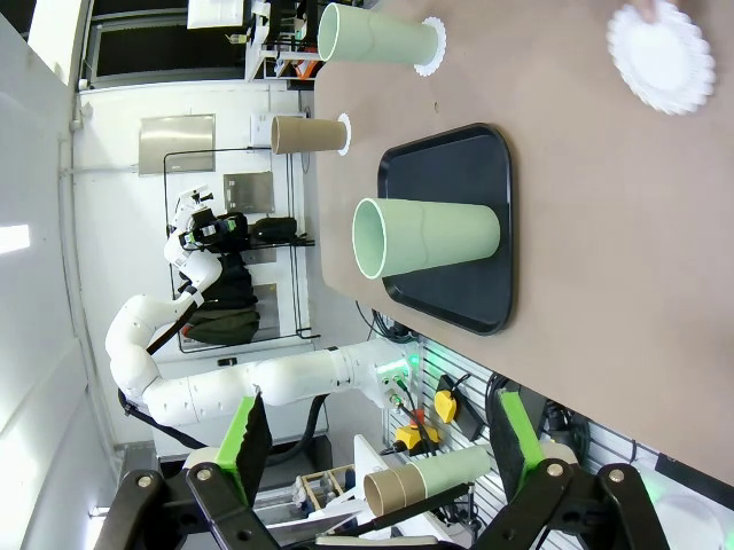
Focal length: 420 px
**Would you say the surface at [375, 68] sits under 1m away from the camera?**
Yep

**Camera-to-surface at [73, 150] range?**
Roughly 3.34m

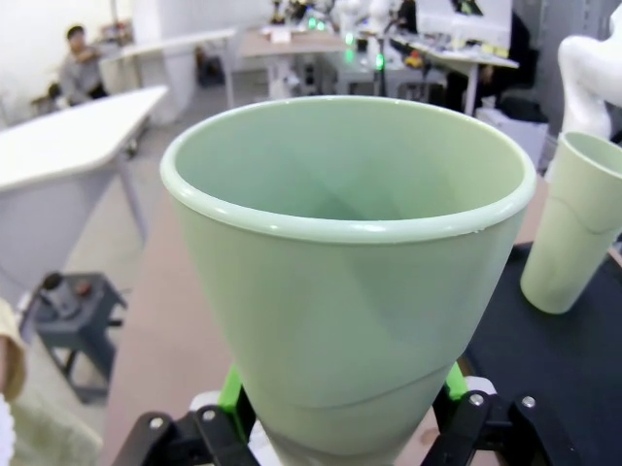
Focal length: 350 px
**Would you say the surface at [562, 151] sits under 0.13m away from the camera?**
Nope

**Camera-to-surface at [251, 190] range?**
Roughly 0.11m

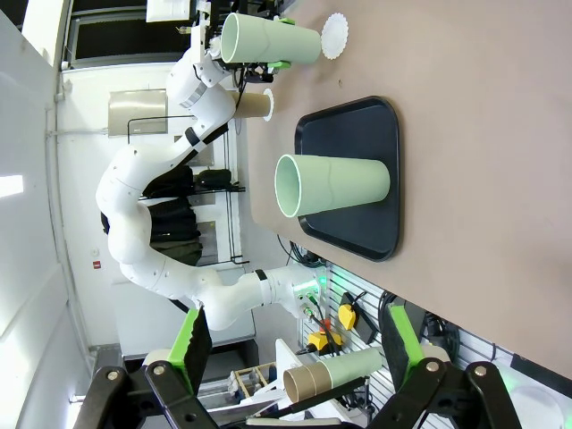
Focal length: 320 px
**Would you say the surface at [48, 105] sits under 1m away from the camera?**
Nope

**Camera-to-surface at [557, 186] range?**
Roughly 0.24m

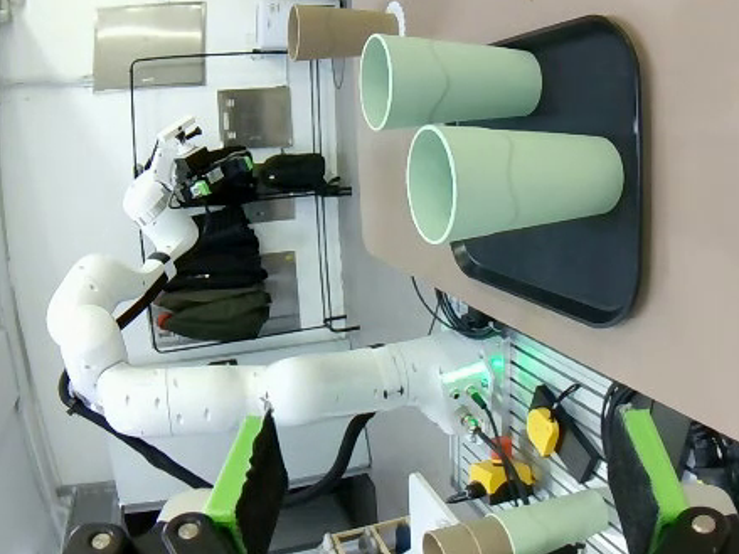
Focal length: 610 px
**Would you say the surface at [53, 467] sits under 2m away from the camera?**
Nope

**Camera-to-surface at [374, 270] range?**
Roughly 3.71m

